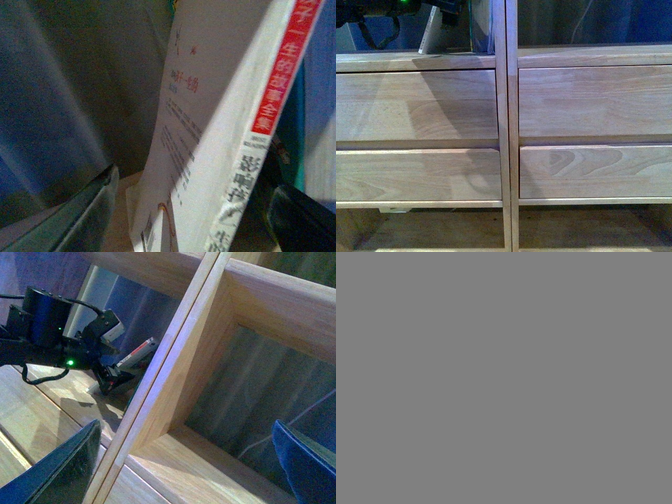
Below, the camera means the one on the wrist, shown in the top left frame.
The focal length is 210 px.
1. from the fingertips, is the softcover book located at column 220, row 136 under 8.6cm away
yes
